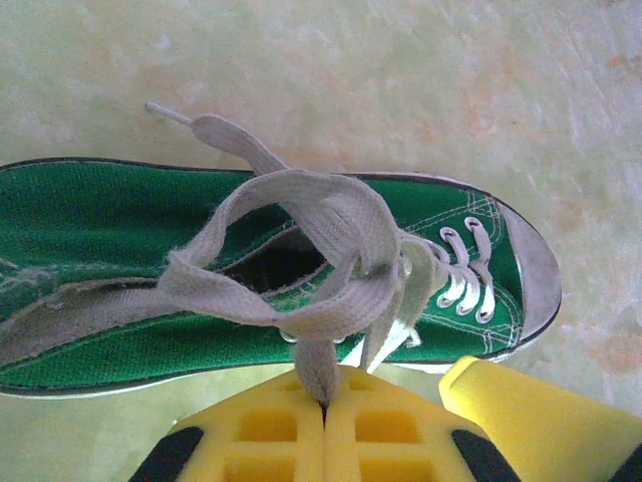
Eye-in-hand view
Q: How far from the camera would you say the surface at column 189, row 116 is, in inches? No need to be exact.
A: 6 in
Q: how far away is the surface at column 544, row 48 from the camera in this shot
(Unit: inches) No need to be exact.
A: 13 in
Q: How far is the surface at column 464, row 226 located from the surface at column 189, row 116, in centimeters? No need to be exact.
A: 13 cm
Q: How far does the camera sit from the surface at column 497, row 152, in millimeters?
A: 262 mm
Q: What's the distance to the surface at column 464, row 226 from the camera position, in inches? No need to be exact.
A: 7 in
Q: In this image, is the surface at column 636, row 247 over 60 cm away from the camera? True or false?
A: false
